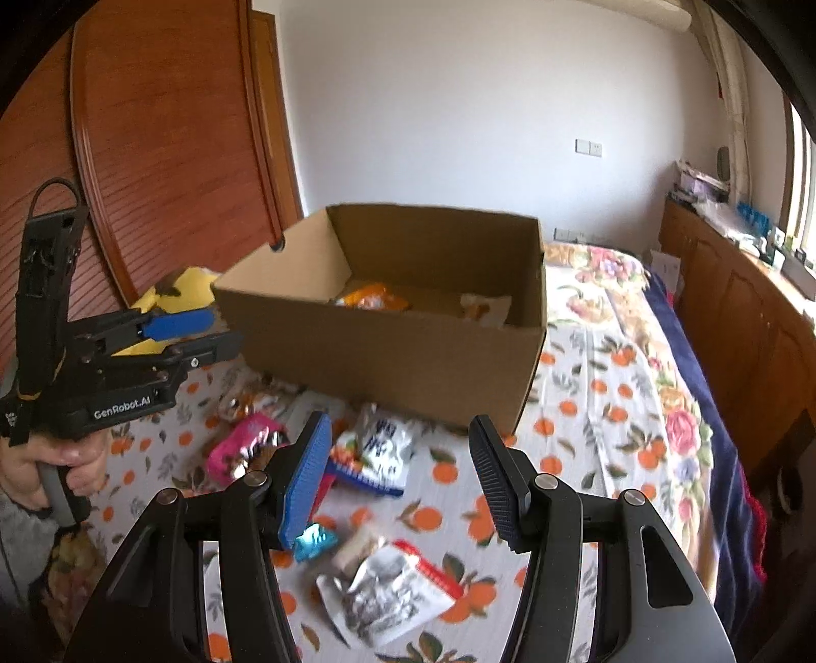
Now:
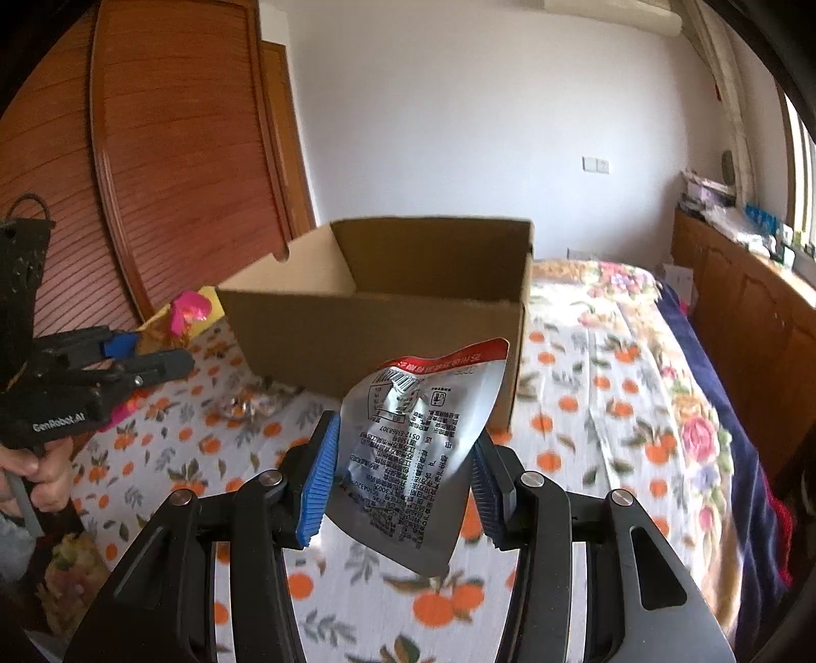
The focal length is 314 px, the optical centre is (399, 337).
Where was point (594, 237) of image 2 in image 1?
[583, 219]
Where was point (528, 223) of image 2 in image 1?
[535, 220]
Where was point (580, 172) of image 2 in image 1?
[572, 154]
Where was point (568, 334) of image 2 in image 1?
[566, 333]
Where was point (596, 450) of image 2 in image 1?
[594, 454]
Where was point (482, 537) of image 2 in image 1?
[494, 539]
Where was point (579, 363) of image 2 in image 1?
[578, 365]
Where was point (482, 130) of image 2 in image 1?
[474, 107]
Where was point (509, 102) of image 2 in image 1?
[504, 81]
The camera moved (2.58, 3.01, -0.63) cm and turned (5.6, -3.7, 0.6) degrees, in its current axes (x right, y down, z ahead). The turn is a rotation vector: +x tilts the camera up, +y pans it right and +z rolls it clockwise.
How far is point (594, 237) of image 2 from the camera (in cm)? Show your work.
Match in image 1: (583, 219)
Lens distortion: too large to triangulate
Depth ~ 163.3 cm
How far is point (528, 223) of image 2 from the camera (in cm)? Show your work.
Match in image 1: (535, 220)
Lens distortion: too large to triangulate
Depth ~ 34.5 cm
